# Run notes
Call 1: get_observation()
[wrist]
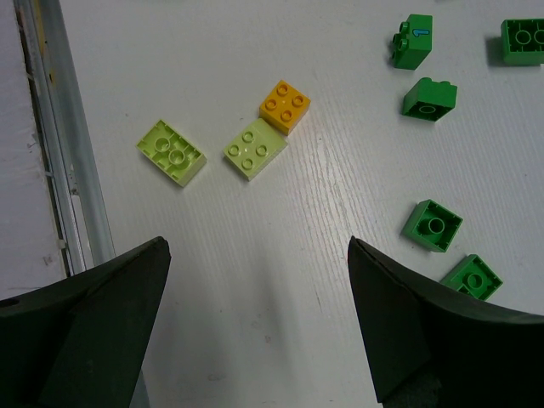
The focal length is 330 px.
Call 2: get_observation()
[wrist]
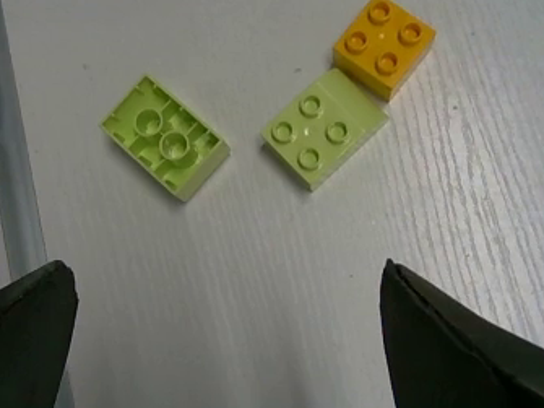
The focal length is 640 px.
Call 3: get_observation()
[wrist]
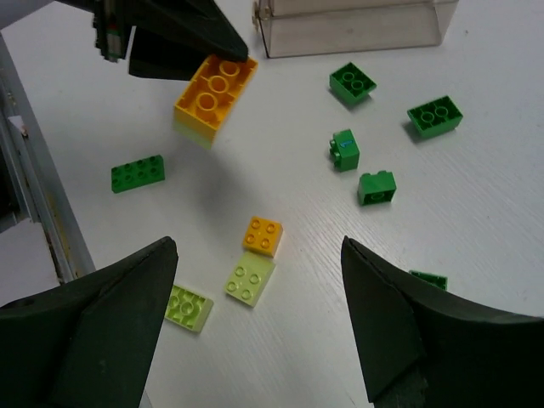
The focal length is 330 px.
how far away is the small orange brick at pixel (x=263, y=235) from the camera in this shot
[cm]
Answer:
33.2
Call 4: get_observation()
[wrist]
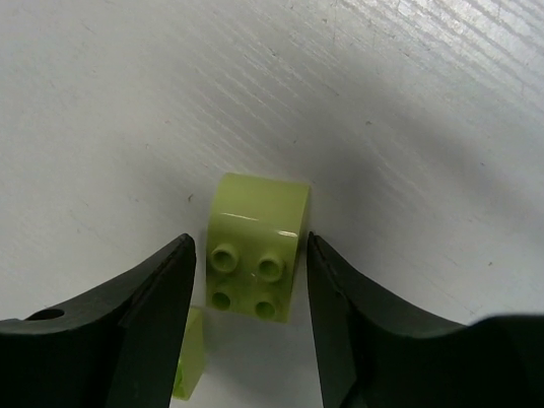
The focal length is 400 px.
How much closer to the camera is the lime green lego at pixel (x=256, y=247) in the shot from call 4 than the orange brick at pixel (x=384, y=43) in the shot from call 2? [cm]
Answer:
13.7
